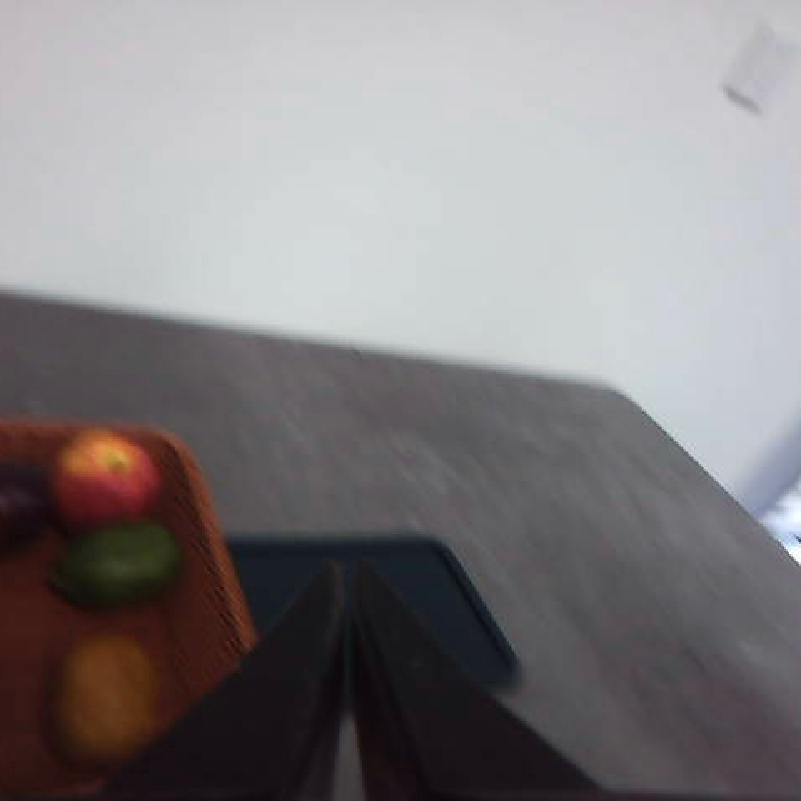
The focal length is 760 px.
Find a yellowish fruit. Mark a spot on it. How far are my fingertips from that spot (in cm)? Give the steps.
Where the fingertips would meet: at (354, 583), depth ≈ 12.3 cm
Yellowish fruit: at (105, 698), depth ≈ 41.1 cm
Forward = object depth - fingertip depth = 41.1 - 12.3 = 28.8 cm
Right of the fingertips ≈ -13.2 cm
Down from the fingertips ≈ 13.1 cm
Distance = √(forward² + right² + down²) = √(28.8² + (-13.2)² + 13.1²) = 34.3 cm
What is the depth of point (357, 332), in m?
1.015
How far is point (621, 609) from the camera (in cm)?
77.1
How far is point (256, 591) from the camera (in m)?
0.586
